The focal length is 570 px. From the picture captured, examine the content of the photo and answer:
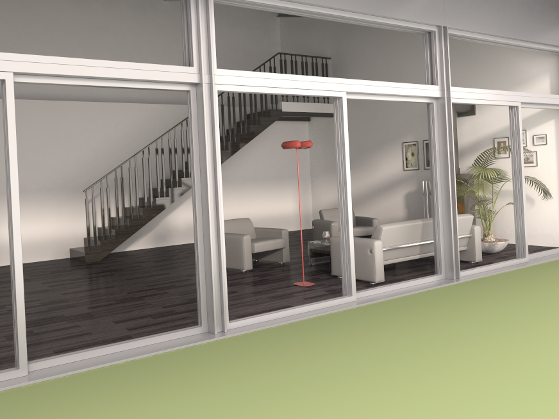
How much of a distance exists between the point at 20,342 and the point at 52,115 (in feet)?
24.4

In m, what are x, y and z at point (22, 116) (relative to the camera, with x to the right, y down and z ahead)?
(-4.71, -1.70, 10.32)

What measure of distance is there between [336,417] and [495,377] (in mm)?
1189

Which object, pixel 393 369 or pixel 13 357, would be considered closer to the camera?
pixel 393 369

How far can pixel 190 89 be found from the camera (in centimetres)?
495

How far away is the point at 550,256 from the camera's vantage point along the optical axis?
8.22 meters

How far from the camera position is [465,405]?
3.36m

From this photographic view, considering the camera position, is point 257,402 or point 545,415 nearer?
point 545,415

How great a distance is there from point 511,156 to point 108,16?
889 centimetres

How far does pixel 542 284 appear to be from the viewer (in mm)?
6473

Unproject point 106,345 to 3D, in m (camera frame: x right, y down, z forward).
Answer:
(-1.40, 1.09, 4.66)

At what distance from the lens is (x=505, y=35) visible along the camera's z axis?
743 centimetres

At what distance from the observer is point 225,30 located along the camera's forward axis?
13.9 m

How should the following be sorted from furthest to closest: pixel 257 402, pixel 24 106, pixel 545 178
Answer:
pixel 24 106 → pixel 545 178 → pixel 257 402

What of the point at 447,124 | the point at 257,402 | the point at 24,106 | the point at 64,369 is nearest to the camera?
the point at 257,402

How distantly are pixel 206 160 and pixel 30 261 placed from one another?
6964 mm

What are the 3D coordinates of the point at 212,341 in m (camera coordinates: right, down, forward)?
(-0.57, 1.11, 4.89)

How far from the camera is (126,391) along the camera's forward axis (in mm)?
3836

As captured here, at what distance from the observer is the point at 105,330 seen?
540cm

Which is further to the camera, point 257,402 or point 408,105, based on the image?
point 408,105

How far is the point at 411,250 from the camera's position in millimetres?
7381

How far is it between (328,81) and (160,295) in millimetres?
3265

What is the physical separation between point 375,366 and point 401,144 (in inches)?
323
